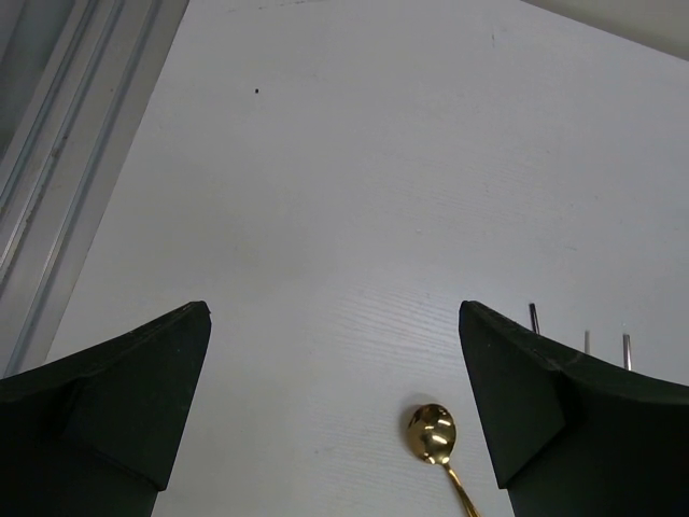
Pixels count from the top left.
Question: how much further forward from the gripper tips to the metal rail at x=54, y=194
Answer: Approximately 17.0 cm.

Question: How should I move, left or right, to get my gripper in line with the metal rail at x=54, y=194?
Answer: Left.

